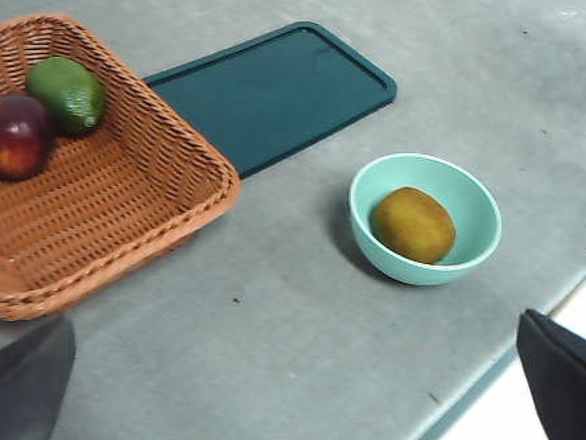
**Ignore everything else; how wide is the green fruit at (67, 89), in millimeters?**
46 millimeters.

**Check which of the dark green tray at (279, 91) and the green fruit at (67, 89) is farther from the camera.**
The dark green tray.

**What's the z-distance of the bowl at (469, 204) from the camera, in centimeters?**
51.2 centimeters.

